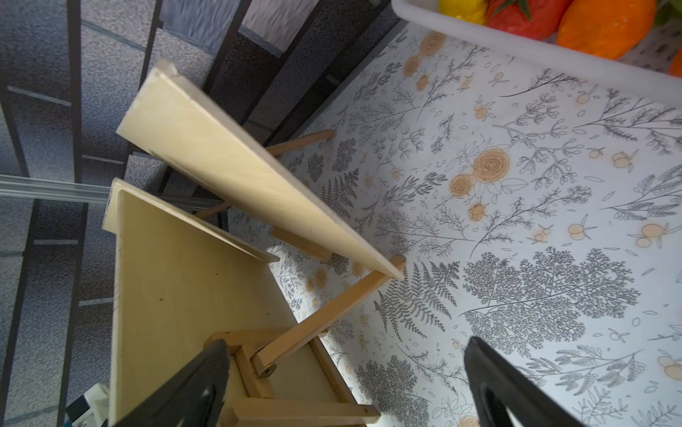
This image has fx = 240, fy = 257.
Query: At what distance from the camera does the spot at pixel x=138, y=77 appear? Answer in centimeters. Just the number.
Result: 43.4
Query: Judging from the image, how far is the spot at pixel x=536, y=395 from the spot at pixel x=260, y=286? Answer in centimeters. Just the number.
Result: 43.6
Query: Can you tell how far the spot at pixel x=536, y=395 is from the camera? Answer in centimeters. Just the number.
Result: 6.7
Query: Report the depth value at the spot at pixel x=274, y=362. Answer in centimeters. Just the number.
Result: 25.2
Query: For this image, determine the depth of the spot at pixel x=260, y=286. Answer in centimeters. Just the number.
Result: 44.3
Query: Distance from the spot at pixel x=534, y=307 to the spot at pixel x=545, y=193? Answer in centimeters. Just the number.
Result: 11.4
